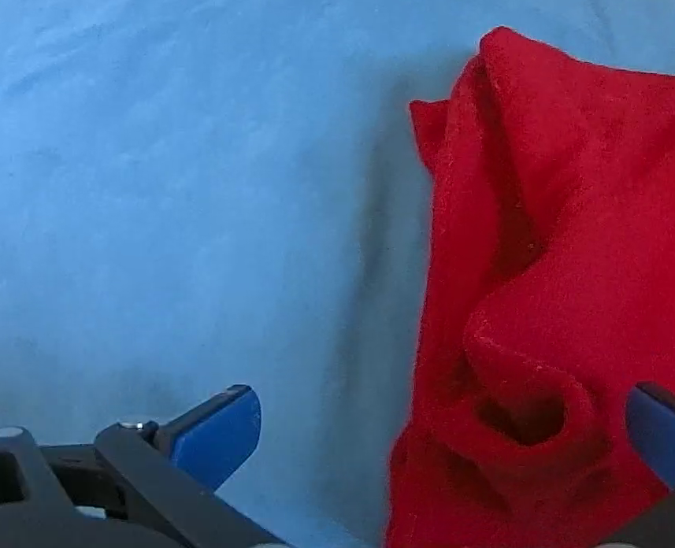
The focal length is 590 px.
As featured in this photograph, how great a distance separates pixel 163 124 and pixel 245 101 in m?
0.043

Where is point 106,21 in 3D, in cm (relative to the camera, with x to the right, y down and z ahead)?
(-15.9, -16.3, 34.4)

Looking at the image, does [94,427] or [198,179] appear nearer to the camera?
[94,427]

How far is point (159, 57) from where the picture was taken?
12.28 inches

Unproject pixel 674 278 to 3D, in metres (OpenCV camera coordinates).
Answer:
(0.110, 0.002, 0.171)

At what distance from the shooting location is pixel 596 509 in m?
0.139

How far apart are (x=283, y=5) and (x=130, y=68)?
11.2cm

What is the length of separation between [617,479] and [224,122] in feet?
0.734

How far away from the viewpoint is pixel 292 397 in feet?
0.585

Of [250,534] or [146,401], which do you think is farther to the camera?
[146,401]

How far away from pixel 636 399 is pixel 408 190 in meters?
0.139

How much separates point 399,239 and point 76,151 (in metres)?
0.161

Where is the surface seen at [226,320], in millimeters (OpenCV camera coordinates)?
(-38, 16, 197)

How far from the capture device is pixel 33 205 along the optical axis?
23.4 cm

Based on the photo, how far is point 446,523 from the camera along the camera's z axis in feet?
0.475

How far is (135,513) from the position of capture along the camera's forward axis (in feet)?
0.267

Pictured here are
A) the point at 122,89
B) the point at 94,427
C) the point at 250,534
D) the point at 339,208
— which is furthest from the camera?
the point at 122,89

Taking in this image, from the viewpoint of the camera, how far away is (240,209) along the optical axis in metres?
0.231

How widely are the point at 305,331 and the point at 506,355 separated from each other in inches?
2.67

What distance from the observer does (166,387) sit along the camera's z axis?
7.06 inches

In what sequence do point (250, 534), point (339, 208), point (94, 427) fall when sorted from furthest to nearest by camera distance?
point (339, 208)
point (94, 427)
point (250, 534)

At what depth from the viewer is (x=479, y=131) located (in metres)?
0.239

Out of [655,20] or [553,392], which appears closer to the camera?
[553,392]
